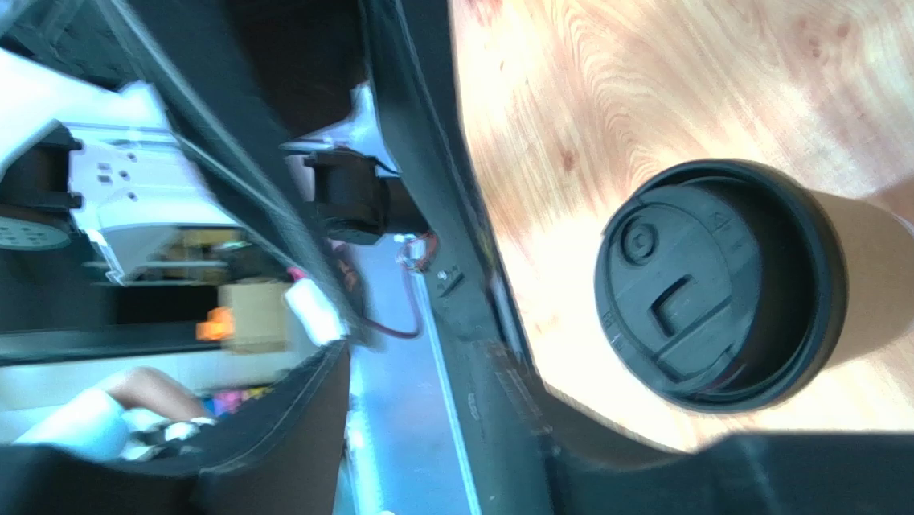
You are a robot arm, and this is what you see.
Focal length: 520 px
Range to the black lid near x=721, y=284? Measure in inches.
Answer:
6.2
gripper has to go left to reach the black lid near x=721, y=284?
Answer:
nope
